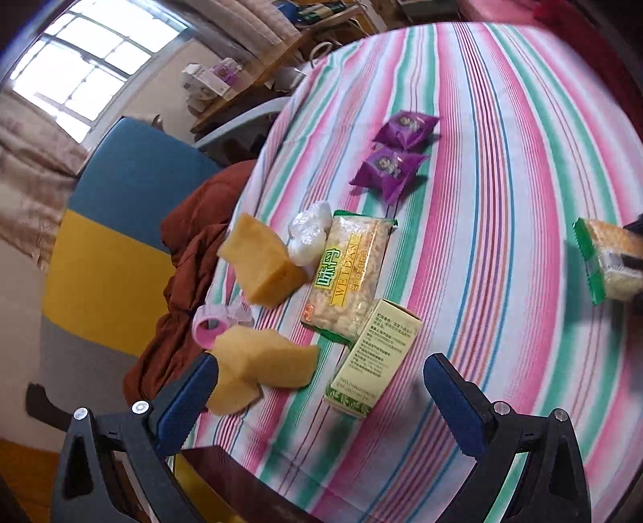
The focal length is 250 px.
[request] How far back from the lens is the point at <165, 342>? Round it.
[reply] 28 cm
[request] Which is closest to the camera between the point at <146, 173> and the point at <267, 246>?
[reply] the point at <267, 246>
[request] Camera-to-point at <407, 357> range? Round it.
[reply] 16 cm
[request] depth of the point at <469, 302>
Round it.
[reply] 14 cm
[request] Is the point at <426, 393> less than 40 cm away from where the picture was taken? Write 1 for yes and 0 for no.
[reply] 1
